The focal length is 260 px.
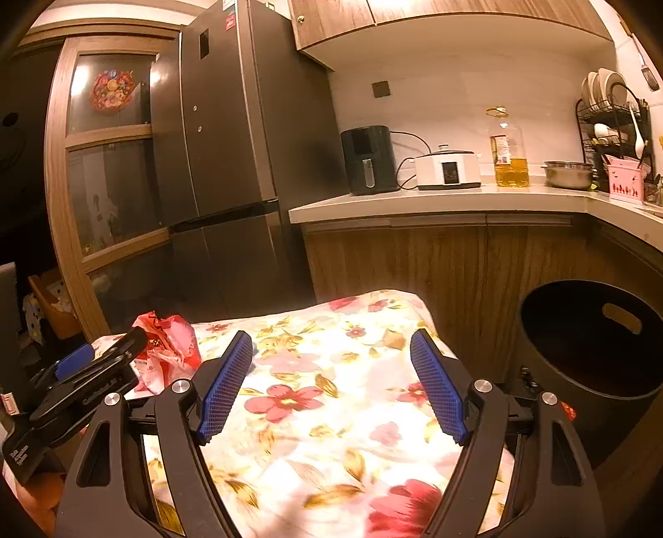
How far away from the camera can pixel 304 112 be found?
94.1 centimetres

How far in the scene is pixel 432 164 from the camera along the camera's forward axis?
2.717 feet

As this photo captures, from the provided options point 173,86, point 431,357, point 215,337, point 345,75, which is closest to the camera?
point 431,357

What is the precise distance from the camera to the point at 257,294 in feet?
3.028

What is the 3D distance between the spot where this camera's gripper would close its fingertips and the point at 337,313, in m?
0.334

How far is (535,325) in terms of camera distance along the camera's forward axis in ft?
0.801

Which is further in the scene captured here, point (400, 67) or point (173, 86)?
point (400, 67)

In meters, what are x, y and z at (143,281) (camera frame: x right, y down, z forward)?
(-0.949, 0.055, 1.058)

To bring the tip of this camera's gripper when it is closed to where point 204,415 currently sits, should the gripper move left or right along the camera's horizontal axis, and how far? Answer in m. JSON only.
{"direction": "left", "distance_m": 0.042}

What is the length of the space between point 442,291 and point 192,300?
1.163m

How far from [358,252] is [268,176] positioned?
1.264ft

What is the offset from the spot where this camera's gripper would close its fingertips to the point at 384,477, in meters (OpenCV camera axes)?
(0.043, 0.132, 0.025)

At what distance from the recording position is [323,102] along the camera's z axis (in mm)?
1072

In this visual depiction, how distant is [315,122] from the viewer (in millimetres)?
1023

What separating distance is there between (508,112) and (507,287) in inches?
34.64

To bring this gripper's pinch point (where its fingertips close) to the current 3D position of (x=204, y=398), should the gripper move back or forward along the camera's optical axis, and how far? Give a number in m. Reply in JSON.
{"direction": "back", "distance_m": 0.057}

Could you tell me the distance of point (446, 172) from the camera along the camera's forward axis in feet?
2.648

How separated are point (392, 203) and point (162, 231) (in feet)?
3.730

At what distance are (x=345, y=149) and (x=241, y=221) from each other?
553 mm

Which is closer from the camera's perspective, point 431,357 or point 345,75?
point 431,357

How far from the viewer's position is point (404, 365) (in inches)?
11.53

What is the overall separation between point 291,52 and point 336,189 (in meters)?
0.711

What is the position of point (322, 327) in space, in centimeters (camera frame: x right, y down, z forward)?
(-1.2, 9.4, 42.2)

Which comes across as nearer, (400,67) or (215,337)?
(215,337)

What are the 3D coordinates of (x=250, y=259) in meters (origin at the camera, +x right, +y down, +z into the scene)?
(-0.278, -0.039, 0.873)

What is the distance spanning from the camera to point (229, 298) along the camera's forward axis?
101.5 cm

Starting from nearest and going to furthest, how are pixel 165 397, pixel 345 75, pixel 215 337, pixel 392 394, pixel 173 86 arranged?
pixel 165 397 → pixel 392 394 → pixel 215 337 → pixel 173 86 → pixel 345 75
